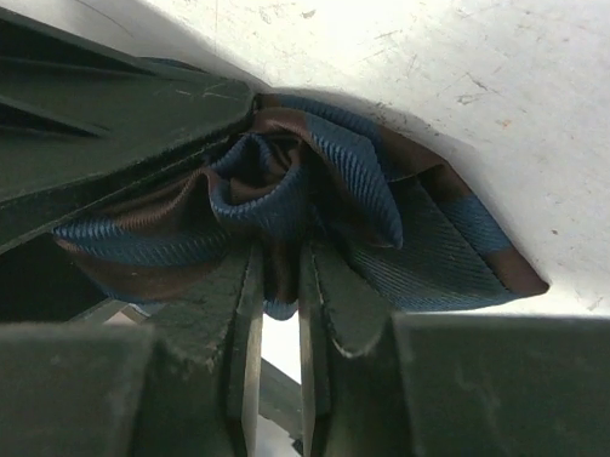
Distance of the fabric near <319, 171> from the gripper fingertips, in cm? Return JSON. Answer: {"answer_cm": 3.1}
